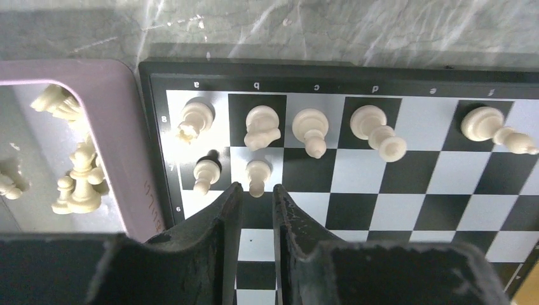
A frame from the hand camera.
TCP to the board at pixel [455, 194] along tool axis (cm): 1.3
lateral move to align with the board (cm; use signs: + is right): 12.9
